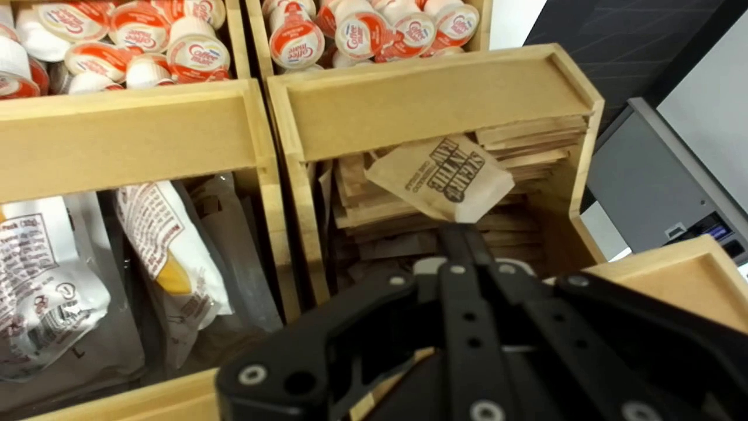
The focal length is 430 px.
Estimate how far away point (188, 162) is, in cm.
17.6
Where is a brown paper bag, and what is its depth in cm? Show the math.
Position in the image: (440, 173)
Opposite edges: (398, 146), (494, 205)
Size in pixels = sqrt((494 - 398)**2 + (205 - 146)**2) = 113 px
True size ~ 5.0 cm
Distance = focal length * true size / size in pixels = 430 * 5.0 / 113 = 19.0 cm
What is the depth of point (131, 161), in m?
0.172
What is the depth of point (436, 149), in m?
0.198
